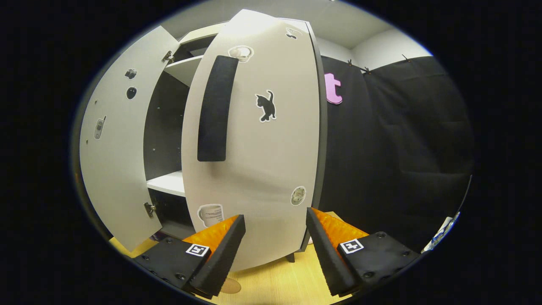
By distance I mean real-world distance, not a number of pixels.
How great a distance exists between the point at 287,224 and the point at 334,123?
0.735m

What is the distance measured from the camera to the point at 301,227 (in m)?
0.307

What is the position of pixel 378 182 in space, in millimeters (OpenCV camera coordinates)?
(769, 214, 728)

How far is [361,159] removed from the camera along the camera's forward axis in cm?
77.7

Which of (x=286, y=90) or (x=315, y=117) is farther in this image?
(x=315, y=117)

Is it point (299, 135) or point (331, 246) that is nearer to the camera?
point (331, 246)

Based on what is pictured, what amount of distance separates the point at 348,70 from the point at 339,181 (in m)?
1.013

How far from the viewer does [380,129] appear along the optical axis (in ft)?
2.426

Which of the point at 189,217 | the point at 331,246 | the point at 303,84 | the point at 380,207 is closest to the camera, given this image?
the point at 331,246

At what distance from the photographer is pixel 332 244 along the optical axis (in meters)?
0.071

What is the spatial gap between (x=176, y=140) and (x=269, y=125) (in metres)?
0.449

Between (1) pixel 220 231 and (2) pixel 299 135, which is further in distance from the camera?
(2) pixel 299 135

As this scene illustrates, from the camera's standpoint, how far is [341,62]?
30.54 inches

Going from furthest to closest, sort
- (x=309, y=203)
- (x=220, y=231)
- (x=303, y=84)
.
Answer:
(x=309, y=203), (x=303, y=84), (x=220, y=231)

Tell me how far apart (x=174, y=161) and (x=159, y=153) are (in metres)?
0.096

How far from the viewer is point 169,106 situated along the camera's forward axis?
37.8 centimetres

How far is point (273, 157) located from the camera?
0.243m

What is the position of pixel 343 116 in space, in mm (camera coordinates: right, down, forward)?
(477, -294, 769)

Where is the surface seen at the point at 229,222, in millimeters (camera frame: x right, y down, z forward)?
(-44, 80, 122)

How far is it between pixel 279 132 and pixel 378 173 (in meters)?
0.921

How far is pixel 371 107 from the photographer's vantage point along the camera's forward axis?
77.4cm

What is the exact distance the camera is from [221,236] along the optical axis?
9.2 cm

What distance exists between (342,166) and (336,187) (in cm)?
15.7
